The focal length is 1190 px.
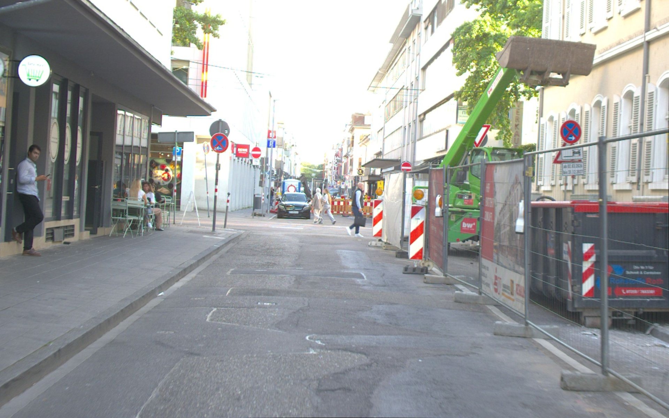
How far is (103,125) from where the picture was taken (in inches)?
1113

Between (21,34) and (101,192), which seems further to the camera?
(101,192)

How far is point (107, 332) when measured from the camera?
1193cm

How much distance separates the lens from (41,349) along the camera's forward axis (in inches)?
404

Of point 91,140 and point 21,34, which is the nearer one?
point 21,34

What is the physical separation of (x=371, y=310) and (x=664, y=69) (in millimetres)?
11898

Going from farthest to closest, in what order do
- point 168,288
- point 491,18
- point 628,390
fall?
1. point 491,18
2. point 168,288
3. point 628,390

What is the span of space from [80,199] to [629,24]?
1311 cm

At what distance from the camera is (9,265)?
694 inches

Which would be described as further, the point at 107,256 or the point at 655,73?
the point at 655,73

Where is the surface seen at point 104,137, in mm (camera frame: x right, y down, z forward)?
(-5315, -1564, 27861)

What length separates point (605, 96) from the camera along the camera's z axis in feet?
97.2

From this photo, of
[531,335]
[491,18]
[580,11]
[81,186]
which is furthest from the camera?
[491,18]

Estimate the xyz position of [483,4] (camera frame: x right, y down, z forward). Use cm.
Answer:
(713, -937, 5617)

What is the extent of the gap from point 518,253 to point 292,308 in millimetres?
2876

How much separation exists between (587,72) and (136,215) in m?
11.4

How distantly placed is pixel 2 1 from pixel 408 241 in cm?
1412

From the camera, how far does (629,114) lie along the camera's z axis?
26.9 m

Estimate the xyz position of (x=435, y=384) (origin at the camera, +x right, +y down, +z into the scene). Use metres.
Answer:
(0.83, 1.43, 9.55)

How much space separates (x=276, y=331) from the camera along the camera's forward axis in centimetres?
1283

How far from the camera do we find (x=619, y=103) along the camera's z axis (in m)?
28.0

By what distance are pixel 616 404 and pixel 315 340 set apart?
154 inches

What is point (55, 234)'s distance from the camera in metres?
21.4
